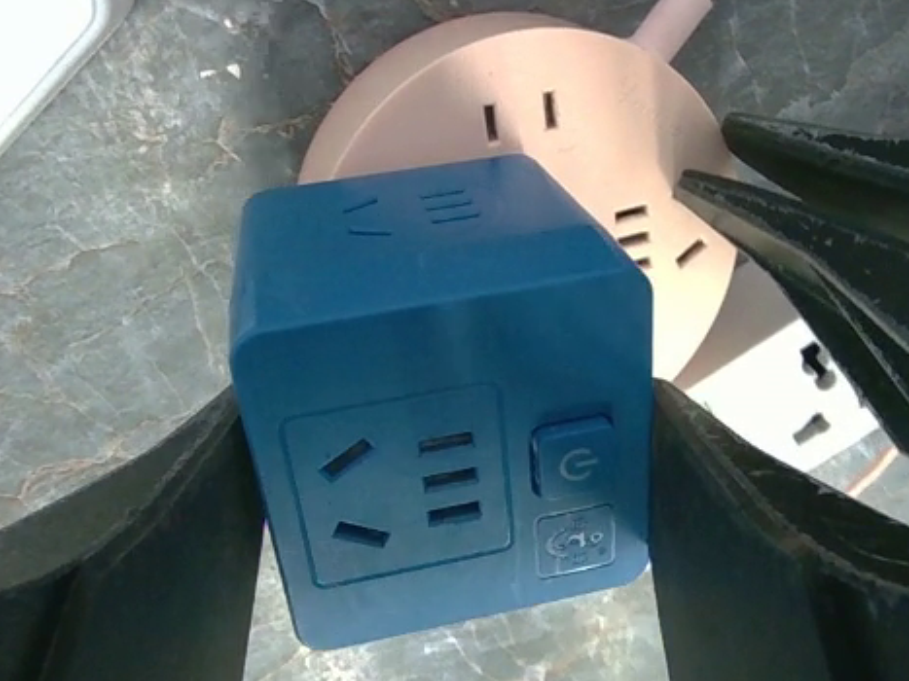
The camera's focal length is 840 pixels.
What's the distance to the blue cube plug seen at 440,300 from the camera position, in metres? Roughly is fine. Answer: Approximately 0.11 metres.
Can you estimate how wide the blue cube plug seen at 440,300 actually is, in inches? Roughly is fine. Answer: Approximately 2 inches.
